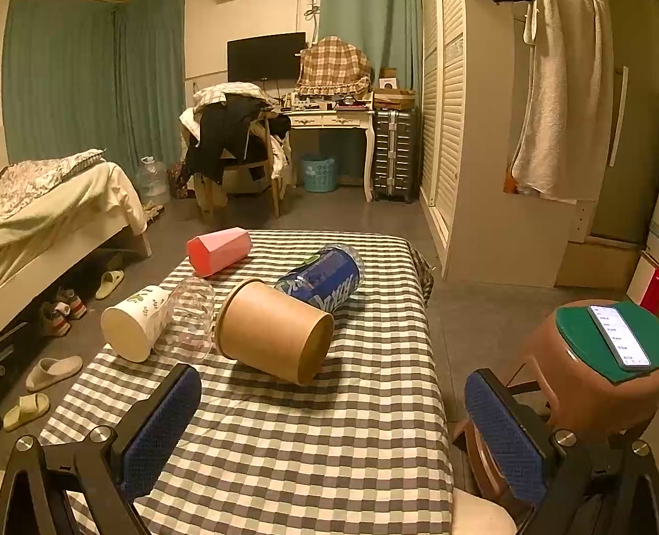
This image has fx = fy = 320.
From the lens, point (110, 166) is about 125.8 centimeters away.
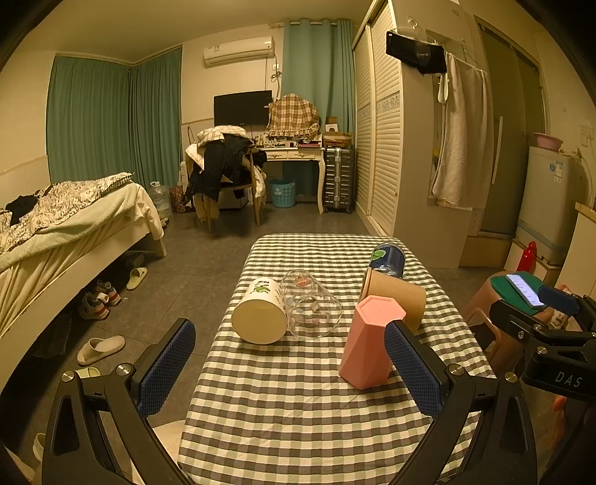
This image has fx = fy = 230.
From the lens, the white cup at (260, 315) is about 27.0 centimeters away.
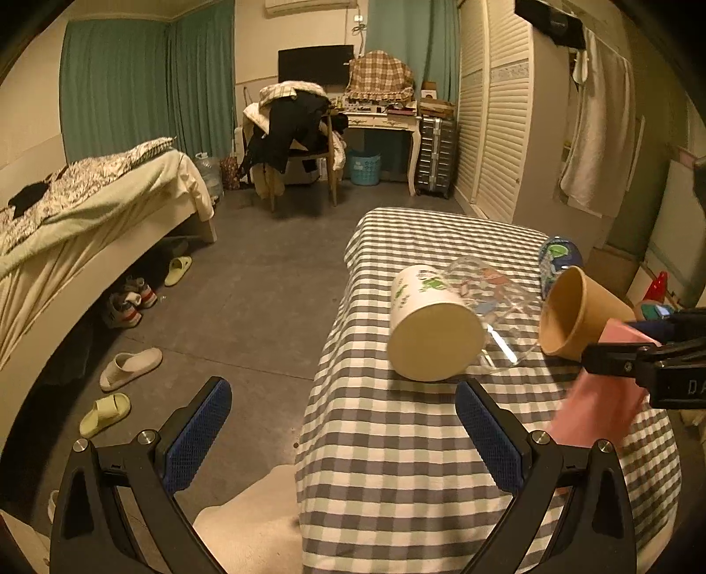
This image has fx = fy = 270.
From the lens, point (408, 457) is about 14.8 centimeters away.
